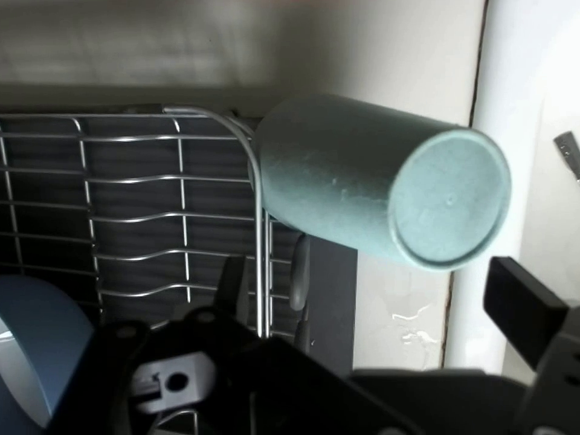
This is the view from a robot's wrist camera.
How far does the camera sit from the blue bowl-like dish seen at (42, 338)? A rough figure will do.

32 cm

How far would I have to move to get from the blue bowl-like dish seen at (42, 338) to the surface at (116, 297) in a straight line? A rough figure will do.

9 cm

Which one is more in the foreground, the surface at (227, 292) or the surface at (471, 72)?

the surface at (227, 292)

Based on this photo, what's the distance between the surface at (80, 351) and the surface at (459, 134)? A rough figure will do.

31 cm

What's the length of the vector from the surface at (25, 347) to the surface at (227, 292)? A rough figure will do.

25 cm

